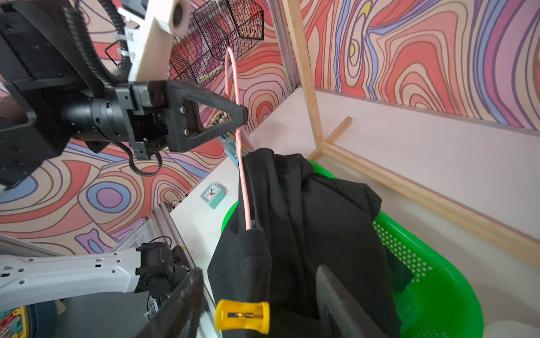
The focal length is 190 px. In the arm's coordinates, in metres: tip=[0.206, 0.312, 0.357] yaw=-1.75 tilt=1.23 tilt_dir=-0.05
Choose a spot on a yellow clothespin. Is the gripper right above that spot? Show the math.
Yellow clothespin: at (237, 315)
Where the gripper would land: (312, 322)
Error right in the picture ~ -0.025 m
Error up in the picture ~ -0.011 m, ignoring height (the point only appears above the landing spot because of the viewpoint)
Picture right, in the arm's axes = (cos(yaw), sin(yaw)) = (cos(-1.75), sin(-1.75)) = (-0.178, -0.984)
Picture up, in the arm's axes = (-sin(yaw), cos(yaw)) = (0.984, -0.178)
Move = error right * picture right + error up * picture up = -0.025 * (-0.178, -0.984) + (-0.011) * (0.984, -0.178) = (-0.006, 0.027) m
Target = tip + move = (0.206, 0.312) + (-0.006, 0.027) = (0.200, 0.339) m
Distance to move = sqrt((-0.006)**2 + 0.027**2) = 0.028 m
Lined up (within 0.02 m)? 0.028 >= 0.02, so no
